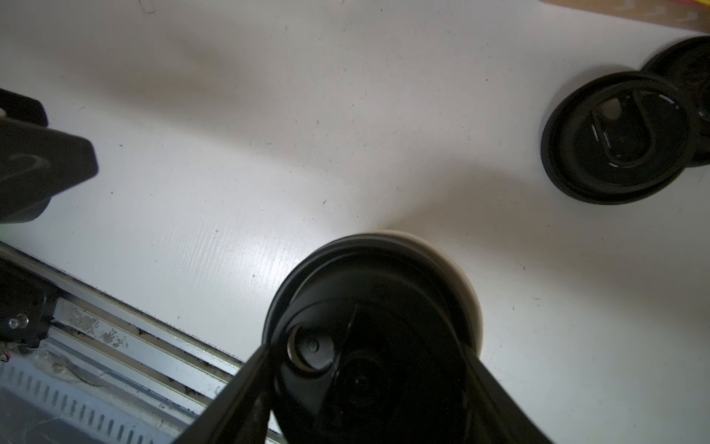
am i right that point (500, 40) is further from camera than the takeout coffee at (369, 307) Yep.
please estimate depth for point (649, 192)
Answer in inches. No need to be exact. About 7 inches.
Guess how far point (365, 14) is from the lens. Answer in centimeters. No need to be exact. About 22 centimeters.
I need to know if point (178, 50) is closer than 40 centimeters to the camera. Yep.
